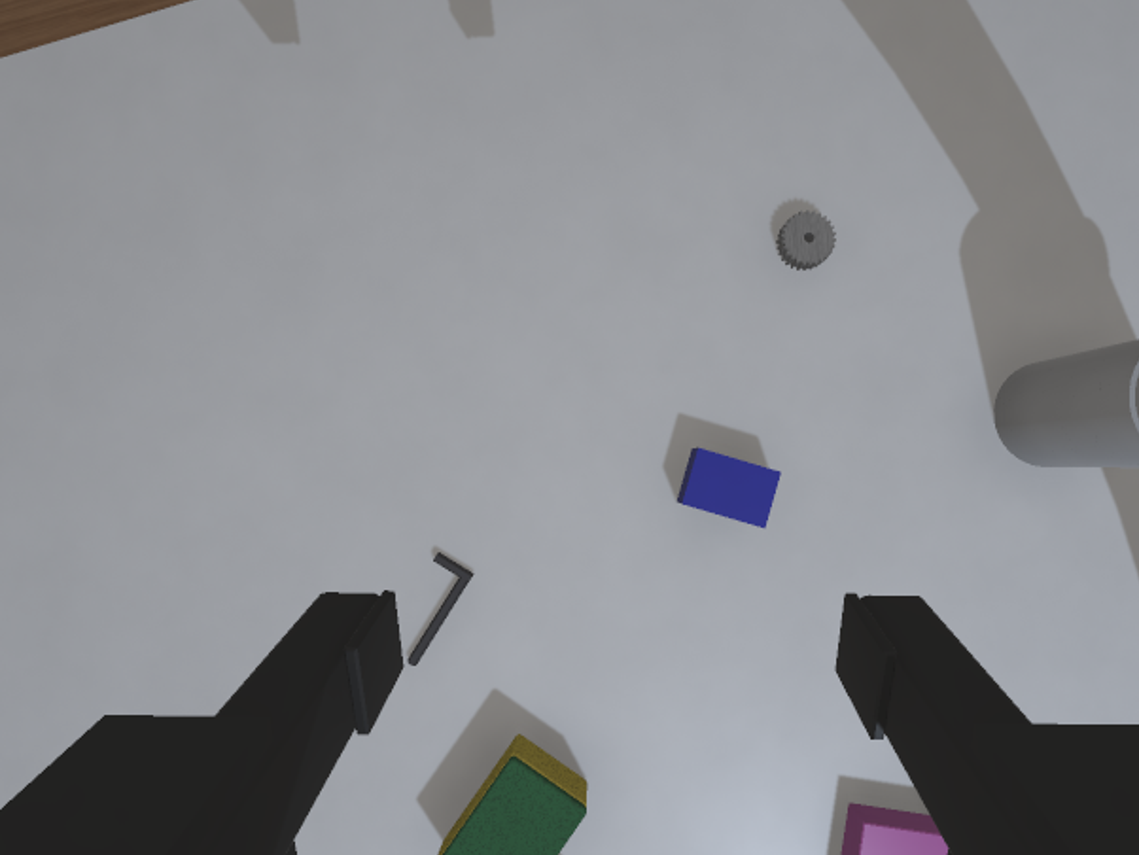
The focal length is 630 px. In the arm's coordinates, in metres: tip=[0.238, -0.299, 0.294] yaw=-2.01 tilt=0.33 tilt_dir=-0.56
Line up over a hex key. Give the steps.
Hex key: at (443, 608)
Spot straight below the gripper: (600, 513)
Offset right in the image ≈ -0.103 m
Offset up in the image ≈ -0.061 m
Image right, in the arm's axes = (cos(yaw), sin(yaw)) = (cos(-2.01), sin(-2.01)) = (-0.425, -0.905)
Image up, in the arm's axes = (-sin(yaw), cos(yaw)) = (0.905, -0.425)
Move = offset right · image right + offset up · image up = -0.103 · (-0.425, -0.905) + (-0.061) · (0.905, -0.425) = (-0.011, 0.119) m
New position = tip + move = (0.238, -0.299) + (-0.011, 0.119) = (0.227, -0.180) m
Distance to move = √((-0.011)² + 0.119²) = 0.120 m
Lined up to begin with (within 0.02 m)? 0.120 ≥ 0.02, so no
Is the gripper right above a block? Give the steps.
Block: at (729, 487)
Spot straight below the gripper: (600, 513)
Offset right in the image ≈ 0.082 m
Offset up in the image ≈ 0.019 m
Image right, in the arm's axes = (cos(yaw), sin(yaw)) = (cos(-2.01), sin(-2.01)) = (-0.425, -0.905)
Image up, in the arm's axes = (-sin(yaw), cos(yaw)) = (0.905, -0.425)
Move = offset right · image right + offset up · image up = 0.082 · (-0.425, -0.905) + 0.019 · (0.905, -0.425) = (-0.018, -0.082) m
New position = tip + move = (0.238, -0.299) + (-0.018, -0.082) = (0.220, -0.381) m
Distance to move = √((-0.018)² + (-0.082)²) = 0.084 m
Lined up (within 0.02 m)? 0.084 ≥ 0.02, so no
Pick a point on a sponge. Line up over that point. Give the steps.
Sponge: at (511, 827)
Spot straight below the gripper: (600, 513)
Offset right in the image ≈ -0.053 m
Offset up in the image ≈ -0.186 m
Image right, in the arm's axes = (cos(yaw), sin(yaw)) = (cos(-2.01), sin(-2.01)) = (-0.425, -0.905)
Image up, in the arm's axes = (-sin(yaw), cos(yaw)) = (0.905, -0.425)
Move = offset right · image right + offset up · image up = -0.053 · (-0.425, -0.905) + (-0.186) · (0.905, -0.425) = (-0.146, 0.127) m
New position = tip + move = (0.238, -0.299) + (-0.146, 0.127) = (0.092, -0.172) m
Distance to move = √((-0.146)² + 0.127²) = 0.194 m
Lined up to begin with (within 0.02 m)? 0.194 ≥ 0.02, so no
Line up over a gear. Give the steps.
Gear: at (806, 241)
Spot straight below the gripper: (600, 513)
Offset right in the image ≈ 0.141 m
Offset up in the image ≈ 0.186 m
Image right, in the arm's axes = (cos(yaw), sin(yaw)) = (cos(-2.01), sin(-2.01)) = (-0.425, -0.905)
Image up, in the arm's axes = (-sin(yaw), cos(yaw)) = (0.905, -0.425)
Move = offset right · image right + offset up · image up = 0.141 · (-0.425, -0.905) + 0.186 · (0.905, -0.425) = (0.108, -0.207) m
New position = tip + move = (0.238, -0.299) + (0.108, -0.207) = (0.346, -0.506) m
Distance to move = √(0.108² + (-0.207)²) = 0.233 m
Lined up to begin with (within 0.02 m)? 0.233 ≥ 0.02, so no
